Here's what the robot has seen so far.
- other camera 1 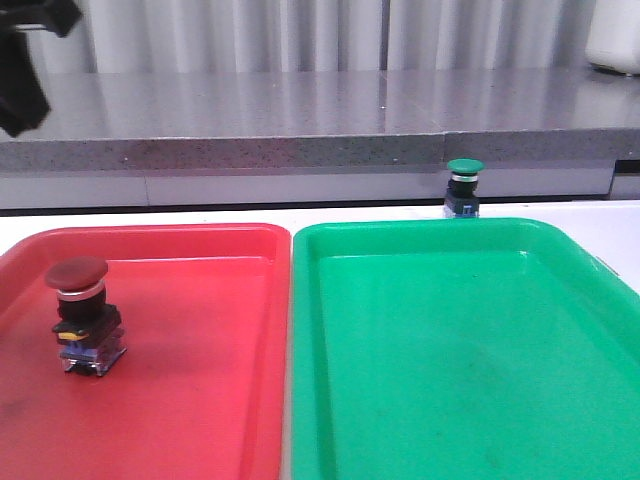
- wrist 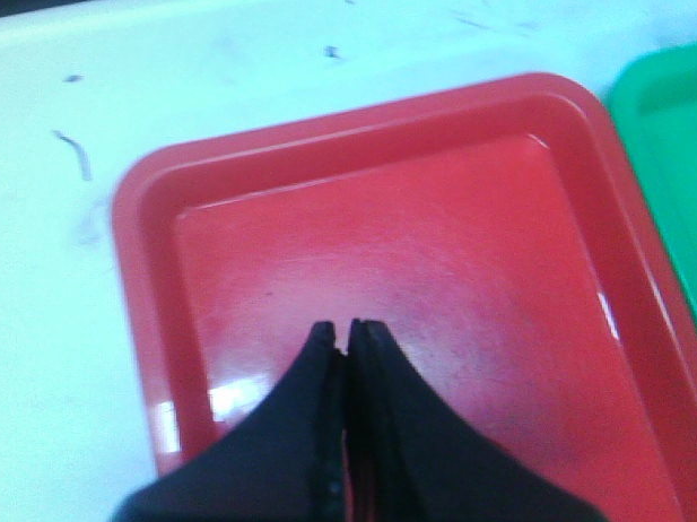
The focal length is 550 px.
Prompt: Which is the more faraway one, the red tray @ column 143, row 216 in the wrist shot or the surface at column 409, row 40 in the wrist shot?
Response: The surface at column 409, row 40 in the wrist shot.

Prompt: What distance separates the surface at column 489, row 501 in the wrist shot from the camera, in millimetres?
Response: 63 mm.

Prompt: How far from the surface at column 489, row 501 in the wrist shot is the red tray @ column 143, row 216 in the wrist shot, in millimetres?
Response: 242 mm.

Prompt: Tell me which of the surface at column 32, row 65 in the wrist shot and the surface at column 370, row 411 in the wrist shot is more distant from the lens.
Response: The surface at column 32, row 65 in the wrist shot.

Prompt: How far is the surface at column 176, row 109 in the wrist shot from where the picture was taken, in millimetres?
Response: 310 mm.

